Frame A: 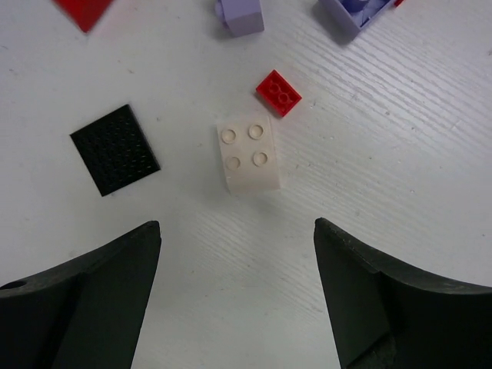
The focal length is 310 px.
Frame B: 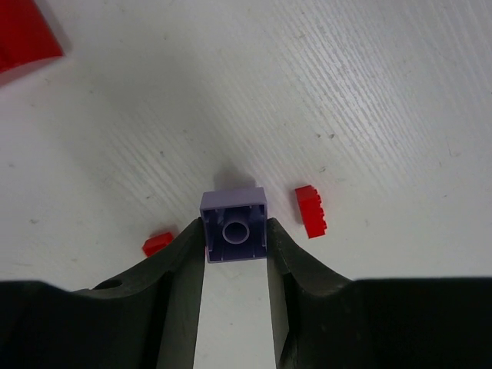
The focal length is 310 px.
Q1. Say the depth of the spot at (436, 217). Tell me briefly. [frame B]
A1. It's about 17.5cm away.

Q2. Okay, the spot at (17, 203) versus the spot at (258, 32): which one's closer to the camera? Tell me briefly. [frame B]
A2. The spot at (258, 32) is nearer.

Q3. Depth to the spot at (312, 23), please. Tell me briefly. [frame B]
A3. 13.9cm or so.

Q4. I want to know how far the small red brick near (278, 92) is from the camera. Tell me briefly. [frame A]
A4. Estimated at 18.0cm.

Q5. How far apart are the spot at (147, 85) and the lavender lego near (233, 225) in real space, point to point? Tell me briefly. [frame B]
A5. approx 8.1cm

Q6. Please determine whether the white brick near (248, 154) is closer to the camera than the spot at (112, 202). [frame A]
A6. Yes

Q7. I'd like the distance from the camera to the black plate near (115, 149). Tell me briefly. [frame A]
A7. It's 20.3cm away.

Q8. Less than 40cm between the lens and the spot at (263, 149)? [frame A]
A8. Yes

